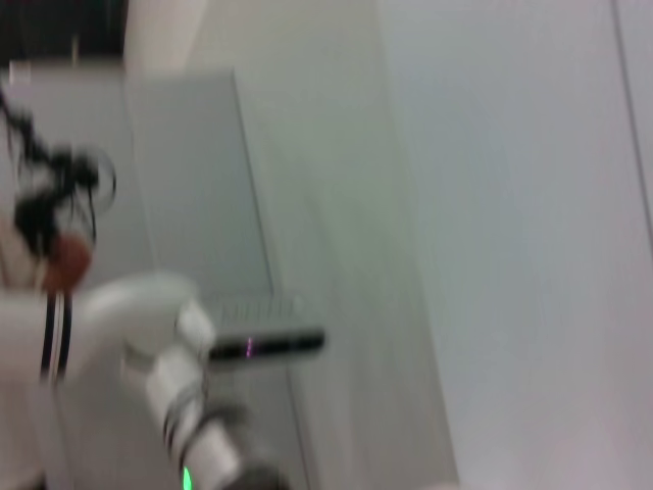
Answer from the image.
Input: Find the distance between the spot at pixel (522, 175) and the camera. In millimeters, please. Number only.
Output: 502
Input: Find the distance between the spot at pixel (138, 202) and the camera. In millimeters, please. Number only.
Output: 997
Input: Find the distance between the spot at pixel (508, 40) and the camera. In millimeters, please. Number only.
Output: 492
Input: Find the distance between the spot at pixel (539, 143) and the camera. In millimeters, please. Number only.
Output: 481
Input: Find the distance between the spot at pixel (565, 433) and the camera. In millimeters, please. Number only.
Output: 520
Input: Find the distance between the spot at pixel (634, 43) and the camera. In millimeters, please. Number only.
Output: 399
